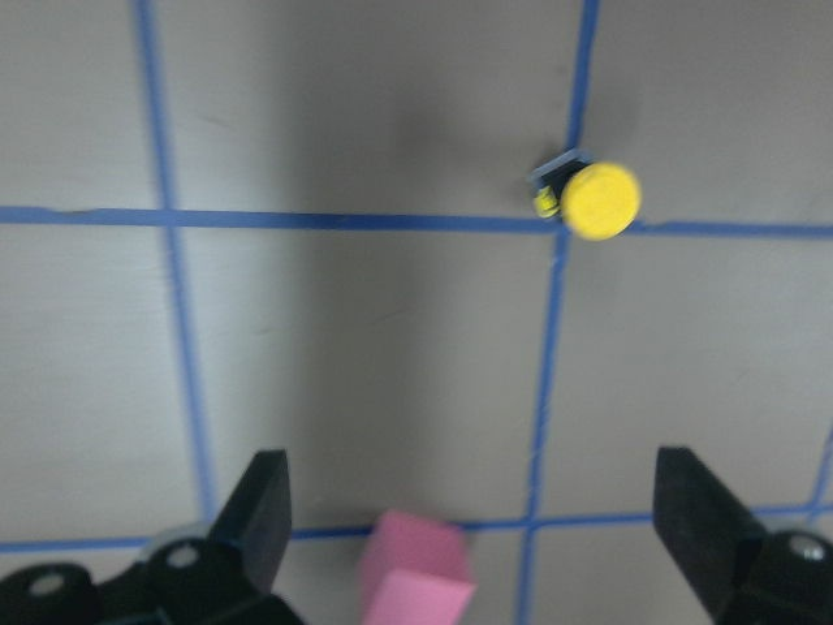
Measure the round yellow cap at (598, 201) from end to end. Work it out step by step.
True size: about 3.9 cm
Edge pixels: (572, 228), (629, 172)
Size in pixels = sqrt((629 - 572)^2 + (228 - 172)^2) = 80 px
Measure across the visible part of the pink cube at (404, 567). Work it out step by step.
True size: about 7.4 cm
Edge pixels: (361, 567), (469, 567)
Size in pixels = 469 - 361 = 108 px
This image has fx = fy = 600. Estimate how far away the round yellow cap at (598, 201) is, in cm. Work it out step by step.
Depth = focal length * true size / size in pixels = 600 * 3.9 / 80 = 29.2 cm
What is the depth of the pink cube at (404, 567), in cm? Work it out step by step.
Depth = focal length * true size / size in pixels = 600 * 7.4 / 108 = 41.1 cm
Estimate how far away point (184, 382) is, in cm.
38.1
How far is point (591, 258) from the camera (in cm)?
37.8
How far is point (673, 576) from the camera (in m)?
0.477
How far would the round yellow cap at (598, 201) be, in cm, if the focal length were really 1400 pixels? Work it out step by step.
Depth = focal length * true size / size in pixels = 1400 * 3.9 / 80 = 68.2 cm
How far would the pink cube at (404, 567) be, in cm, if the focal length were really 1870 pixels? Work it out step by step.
Depth = focal length * true size / size in pixels = 1870 * 7.4 / 108 = 128.1 cm
